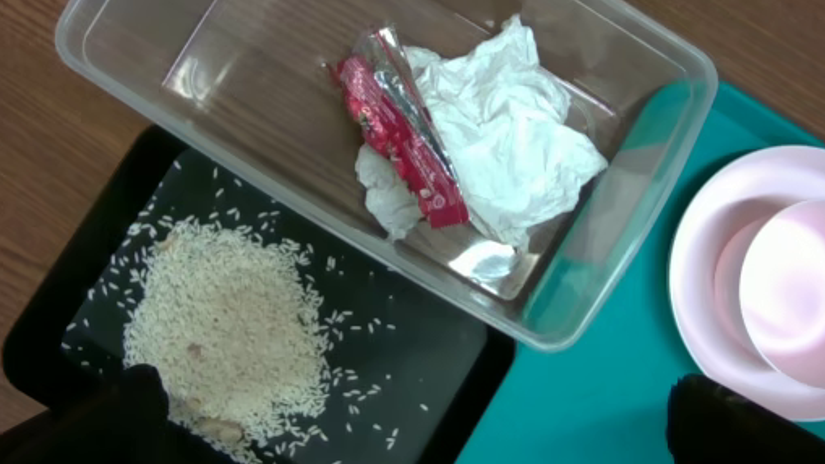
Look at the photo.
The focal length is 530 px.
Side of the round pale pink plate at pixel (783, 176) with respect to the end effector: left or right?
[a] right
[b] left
[a]

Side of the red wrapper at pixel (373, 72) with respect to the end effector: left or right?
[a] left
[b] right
[a]

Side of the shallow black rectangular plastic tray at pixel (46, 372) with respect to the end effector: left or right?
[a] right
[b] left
[b]

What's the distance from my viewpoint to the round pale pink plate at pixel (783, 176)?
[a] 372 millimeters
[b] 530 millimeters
[a]

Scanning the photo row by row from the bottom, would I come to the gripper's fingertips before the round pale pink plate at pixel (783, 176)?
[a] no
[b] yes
[b]

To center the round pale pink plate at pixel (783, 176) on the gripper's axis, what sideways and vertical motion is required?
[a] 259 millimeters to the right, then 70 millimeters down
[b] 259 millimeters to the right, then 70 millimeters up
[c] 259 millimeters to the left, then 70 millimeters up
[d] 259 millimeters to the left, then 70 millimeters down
[a]

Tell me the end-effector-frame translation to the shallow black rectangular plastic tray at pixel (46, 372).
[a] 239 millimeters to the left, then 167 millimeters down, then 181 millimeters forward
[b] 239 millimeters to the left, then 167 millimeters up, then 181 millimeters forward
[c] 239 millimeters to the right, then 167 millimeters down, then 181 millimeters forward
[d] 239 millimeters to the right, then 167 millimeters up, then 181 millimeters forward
[a]

